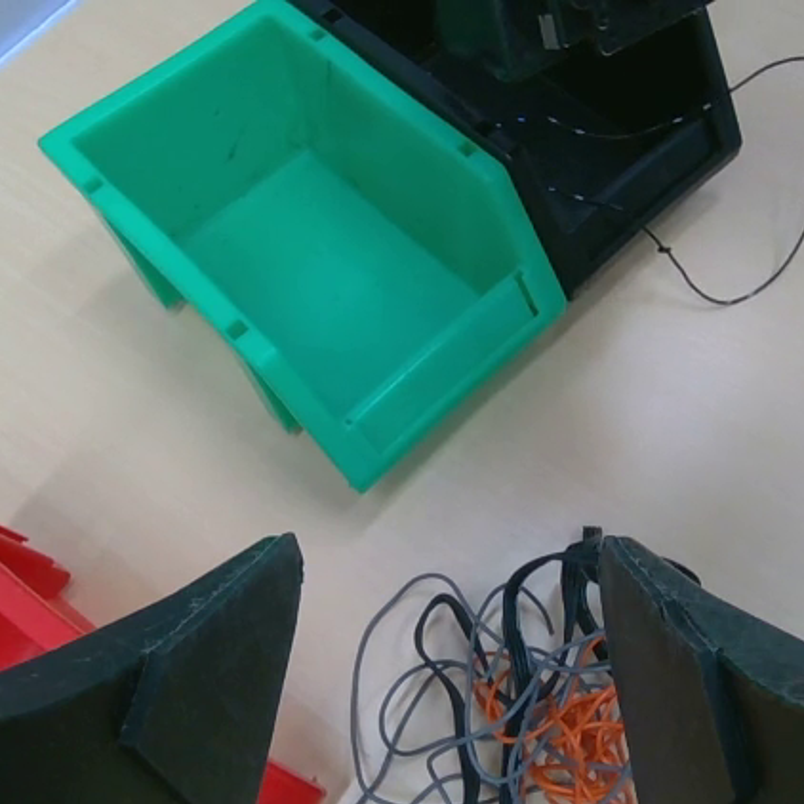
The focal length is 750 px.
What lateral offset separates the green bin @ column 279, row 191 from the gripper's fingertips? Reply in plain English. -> 9.3 cm to the left.
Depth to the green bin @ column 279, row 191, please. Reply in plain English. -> Close to 37.4 cm.
